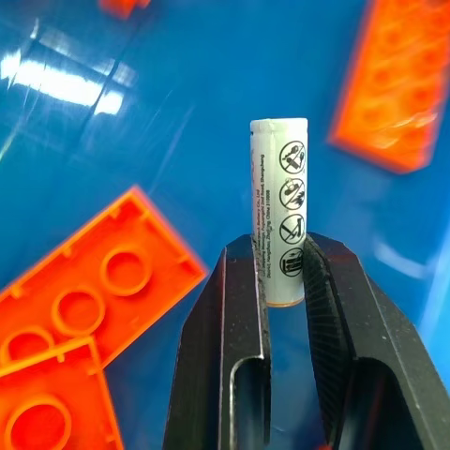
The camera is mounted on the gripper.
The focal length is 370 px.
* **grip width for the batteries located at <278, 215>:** 14 mm
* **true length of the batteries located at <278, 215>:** 48 mm
